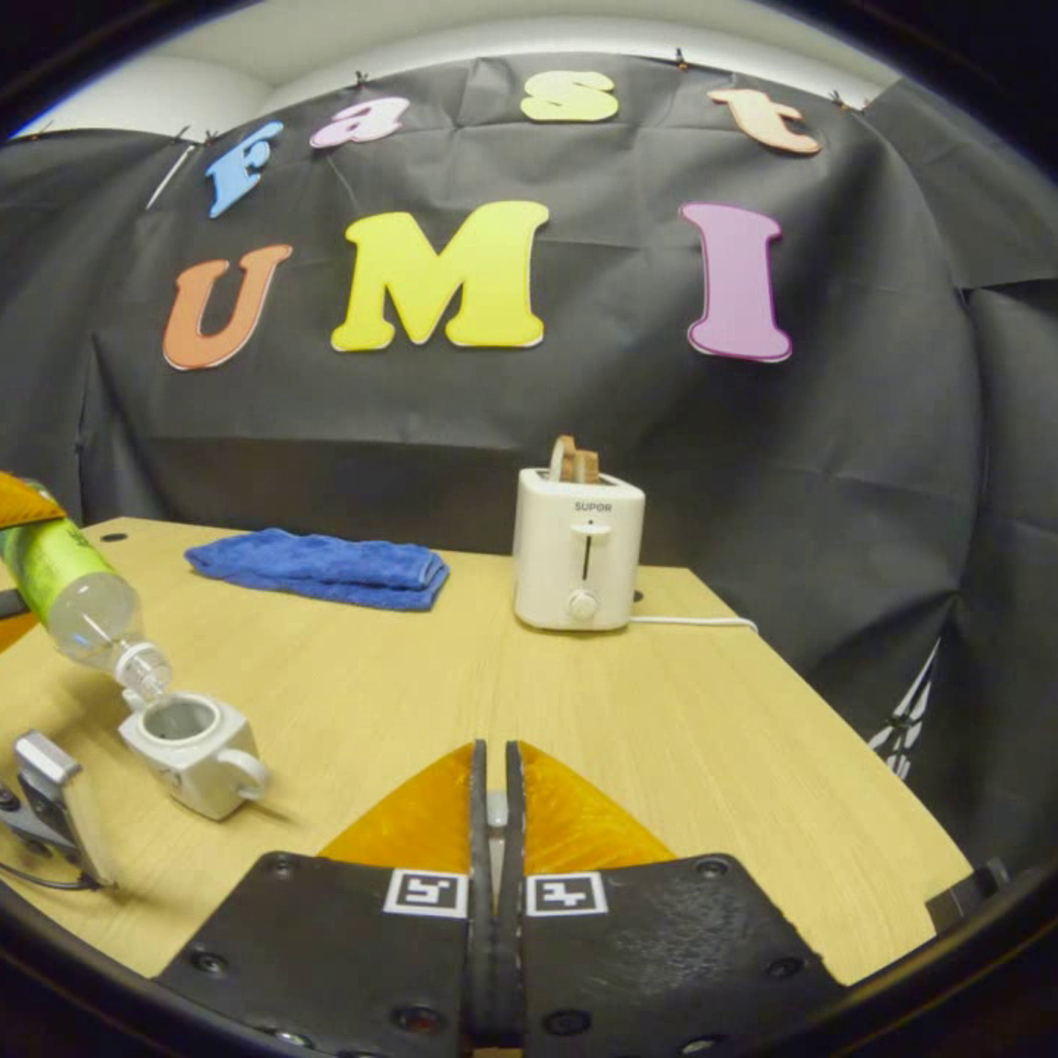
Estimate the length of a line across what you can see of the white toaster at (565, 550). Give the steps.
True size ≈ 13.0 cm
Edge pixels: (513, 545), (639, 557)
Size in pixels = √((639 − 513)² + (557 − 545)²) = 127 px
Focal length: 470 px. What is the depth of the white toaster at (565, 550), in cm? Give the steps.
Distance = focal length × true size ÷ size in pixels = 470 × 13.0 ÷ 127 = 48.1 cm
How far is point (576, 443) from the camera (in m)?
0.65
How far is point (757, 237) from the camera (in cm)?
47.4
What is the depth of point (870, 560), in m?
0.57
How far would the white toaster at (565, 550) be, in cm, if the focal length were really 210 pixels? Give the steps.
Distance = focal length × true size ÷ size in pixels = 210 × 13.0 ÷ 127 = 21.5 cm
